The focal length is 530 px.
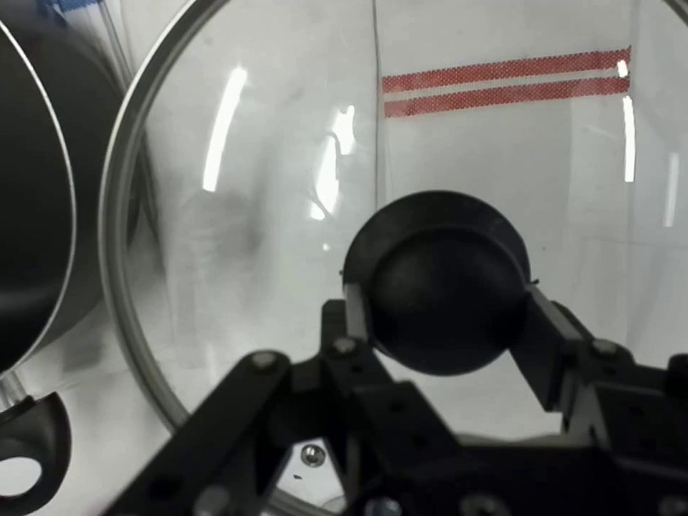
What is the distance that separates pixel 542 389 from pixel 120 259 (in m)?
0.159

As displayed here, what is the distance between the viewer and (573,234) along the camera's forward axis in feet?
1.083

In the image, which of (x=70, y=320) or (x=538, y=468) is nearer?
(x=538, y=468)

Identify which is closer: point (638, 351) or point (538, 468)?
point (538, 468)

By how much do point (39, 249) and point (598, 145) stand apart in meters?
0.369

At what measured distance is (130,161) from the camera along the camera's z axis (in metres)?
0.199

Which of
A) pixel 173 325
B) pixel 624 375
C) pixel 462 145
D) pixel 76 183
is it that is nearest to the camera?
pixel 624 375

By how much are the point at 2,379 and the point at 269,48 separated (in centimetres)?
24.1

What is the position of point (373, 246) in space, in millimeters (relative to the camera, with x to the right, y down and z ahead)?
(9, -4, 165)

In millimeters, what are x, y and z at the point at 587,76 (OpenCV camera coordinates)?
(140, -105, 304)

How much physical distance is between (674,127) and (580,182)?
5.9 cm

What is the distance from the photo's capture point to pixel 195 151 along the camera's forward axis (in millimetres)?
330

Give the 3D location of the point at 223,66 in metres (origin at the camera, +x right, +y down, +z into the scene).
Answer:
(-0.072, -0.115, 0.316)

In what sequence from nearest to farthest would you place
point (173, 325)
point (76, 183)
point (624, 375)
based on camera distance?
1. point (624, 375)
2. point (76, 183)
3. point (173, 325)

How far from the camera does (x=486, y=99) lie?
311 mm

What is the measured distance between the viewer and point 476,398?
1.200 feet

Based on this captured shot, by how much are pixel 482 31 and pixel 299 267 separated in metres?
0.180

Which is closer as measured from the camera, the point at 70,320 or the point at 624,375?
the point at 624,375

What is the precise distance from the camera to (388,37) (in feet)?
1.003

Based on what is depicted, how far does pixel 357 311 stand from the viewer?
14.6 cm

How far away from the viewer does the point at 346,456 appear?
11.1 centimetres

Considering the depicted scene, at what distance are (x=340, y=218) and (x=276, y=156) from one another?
0.055m

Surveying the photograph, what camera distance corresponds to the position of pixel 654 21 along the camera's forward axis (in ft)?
0.968
